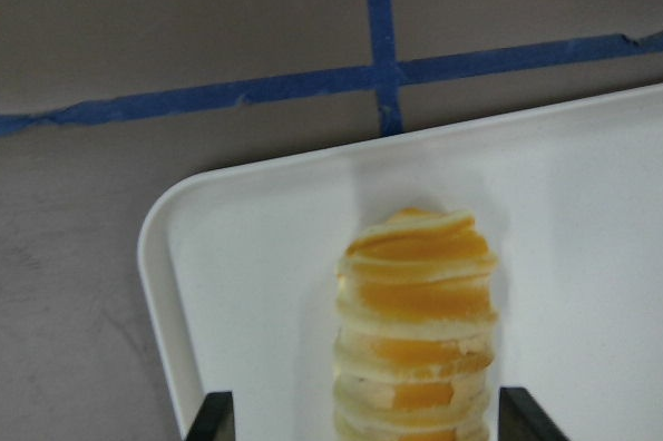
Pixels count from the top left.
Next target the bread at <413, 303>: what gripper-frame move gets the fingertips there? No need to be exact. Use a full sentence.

Your fingertips get to the bread at <413, 303> if you move the hand 21 mm to the right, 23 mm up and 38 mm forward.

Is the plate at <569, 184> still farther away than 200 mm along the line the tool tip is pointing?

Nope

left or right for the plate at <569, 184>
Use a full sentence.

With respect to the fingers, the plate at <569, 184> is located on the right.

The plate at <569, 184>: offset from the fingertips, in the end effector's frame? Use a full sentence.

In the end effector's own frame, reaching the plate at <569, 184> takes a move of 96 mm to the right, 67 mm up and 79 mm forward.

